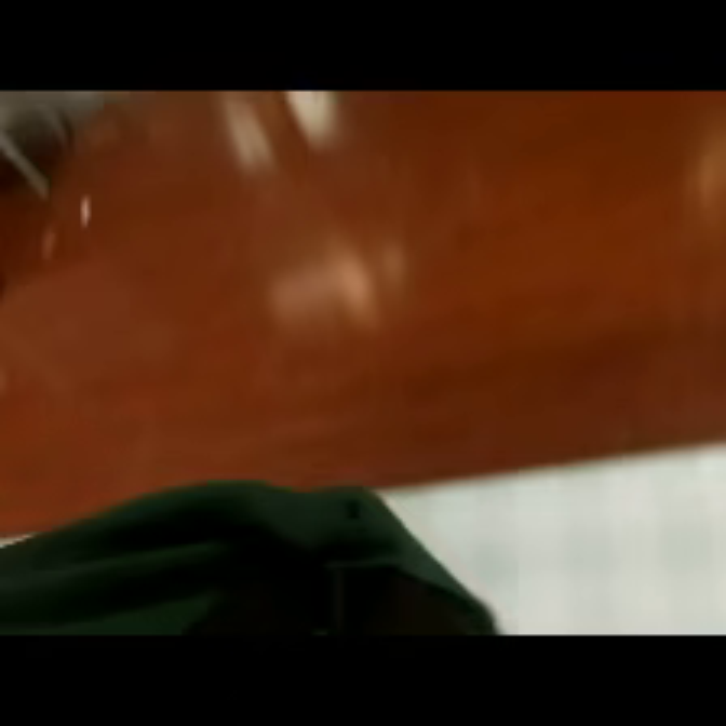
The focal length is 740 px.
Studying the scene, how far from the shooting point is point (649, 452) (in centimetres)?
61.3

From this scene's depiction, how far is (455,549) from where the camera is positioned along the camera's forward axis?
0.665m

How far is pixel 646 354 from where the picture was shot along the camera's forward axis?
0.590 m

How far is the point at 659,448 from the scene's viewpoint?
60.9cm
